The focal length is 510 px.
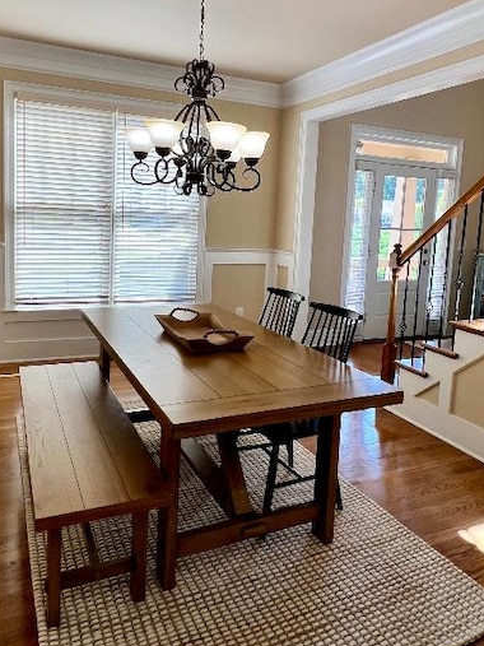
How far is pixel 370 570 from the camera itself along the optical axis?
7.24 feet

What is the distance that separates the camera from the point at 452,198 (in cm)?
585

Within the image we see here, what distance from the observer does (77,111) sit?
4269 millimetres

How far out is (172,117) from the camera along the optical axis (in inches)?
177

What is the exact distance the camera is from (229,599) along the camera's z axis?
6.59 ft

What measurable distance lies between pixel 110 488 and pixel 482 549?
165 cm

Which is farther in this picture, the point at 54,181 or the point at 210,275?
the point at 210,275

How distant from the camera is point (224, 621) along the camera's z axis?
6.26 ft

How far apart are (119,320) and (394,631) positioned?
1979 mm

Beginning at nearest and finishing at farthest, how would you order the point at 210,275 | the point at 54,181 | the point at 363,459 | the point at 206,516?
the point at 206,516
the point at 363,459
the point at 54,181
the point at 210,275

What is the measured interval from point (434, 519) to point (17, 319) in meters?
3.56

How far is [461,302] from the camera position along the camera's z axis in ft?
19.9

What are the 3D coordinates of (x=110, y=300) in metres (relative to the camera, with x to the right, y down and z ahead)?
(-1.24, -0.23, 4.79)

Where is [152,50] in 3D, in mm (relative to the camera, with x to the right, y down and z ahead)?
(-741, -2251, 3983)

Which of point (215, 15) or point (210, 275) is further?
point (210, 275)

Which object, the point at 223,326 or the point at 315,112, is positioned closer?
the point at 223,326

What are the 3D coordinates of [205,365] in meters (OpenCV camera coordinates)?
(-0.16, 0.17, 2.27)

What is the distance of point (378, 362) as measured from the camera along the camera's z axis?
16.6 ft

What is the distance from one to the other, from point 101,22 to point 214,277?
8.31 feet

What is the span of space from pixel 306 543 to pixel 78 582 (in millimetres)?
967

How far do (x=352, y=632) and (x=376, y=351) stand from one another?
12.6 ft

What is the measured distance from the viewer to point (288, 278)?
201 inches

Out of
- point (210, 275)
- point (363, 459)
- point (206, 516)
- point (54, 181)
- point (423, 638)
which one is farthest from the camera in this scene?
point (210, 275)
